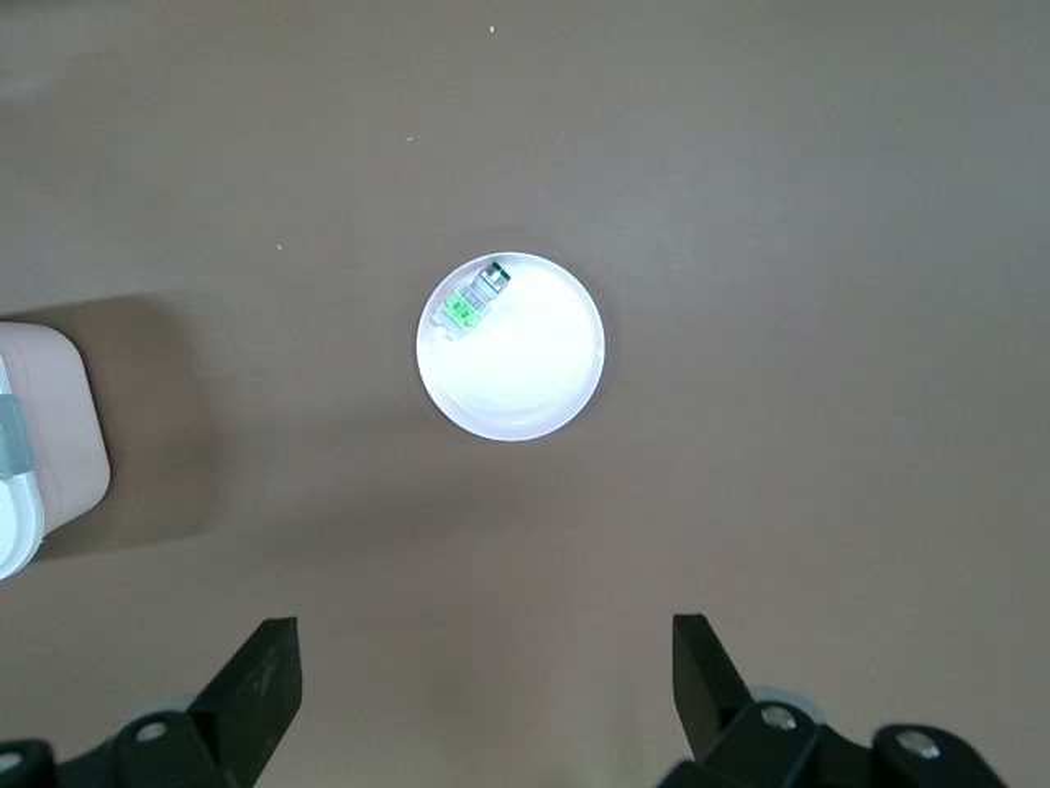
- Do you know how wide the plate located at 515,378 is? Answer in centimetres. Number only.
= 18.5
